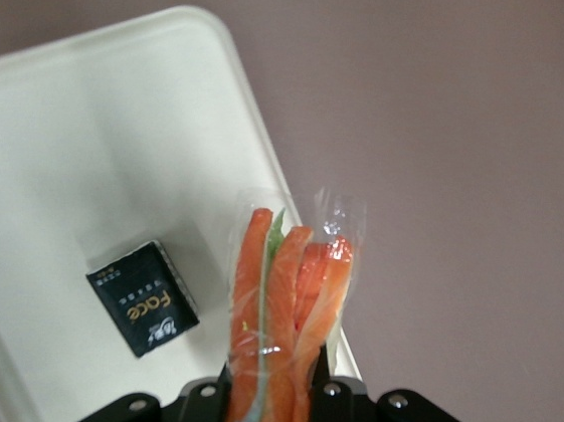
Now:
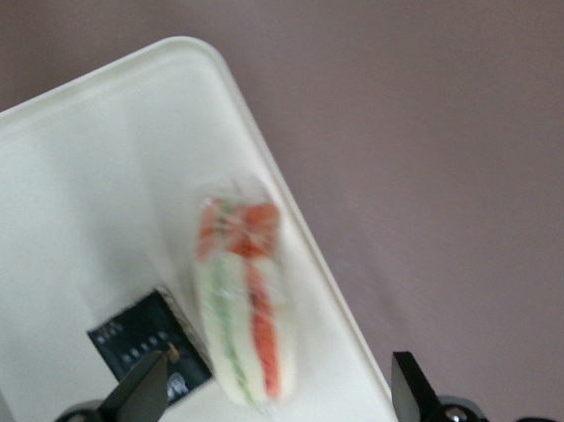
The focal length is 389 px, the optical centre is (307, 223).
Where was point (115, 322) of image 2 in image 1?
[113, 267]
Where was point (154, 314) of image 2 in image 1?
[150, 264]
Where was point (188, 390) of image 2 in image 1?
[176, 332]
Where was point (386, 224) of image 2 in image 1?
[359, 203]
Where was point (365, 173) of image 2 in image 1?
[346, 156]
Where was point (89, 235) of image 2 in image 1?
[88, 187]
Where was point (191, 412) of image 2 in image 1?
[174, 351]
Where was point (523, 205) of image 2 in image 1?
[473, 198]
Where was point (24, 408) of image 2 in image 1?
[19, 339]
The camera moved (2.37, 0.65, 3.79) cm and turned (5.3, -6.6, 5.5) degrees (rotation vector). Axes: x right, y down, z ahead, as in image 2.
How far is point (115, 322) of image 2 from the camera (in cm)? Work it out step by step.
In image 1: (113, 267)
Lens distortion: small
Without the rotation = (113, 267) rotated by (-5.3, 6.6, -5.5) degrees = (170, 317)
Parallax in x = 170 − 115 = 55 px
Pixels from centre = 170 − 307 = -137 px
Depth = (focal length × move right − pixels from centre × move ahead) / parallax = (389 × 2.37 − (-137) × 3.79) / 55 = (921.93 − (-519.23)) / 55 = 1441.16 / 55 = 26.2 cm
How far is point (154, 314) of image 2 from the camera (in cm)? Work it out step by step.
In image 1: (150, 264)
Lens distortion: small
Without the rotation = (150, 264) rotated by (-5.3, 6.6, -5.5) degrees = (204, 311)
Parallax in x = 204 − 154 = 50 px
Pixels from centre = 204 − 307 = -103 px
Depth = (focal length × move right − pixels from centre × move ahead) / parallax = (389 × 2.37 − (-103) × 3.79) / 50 = (921.93 − (-390.37)) / 50 = 1312.3 / 50 = 26.2 cm
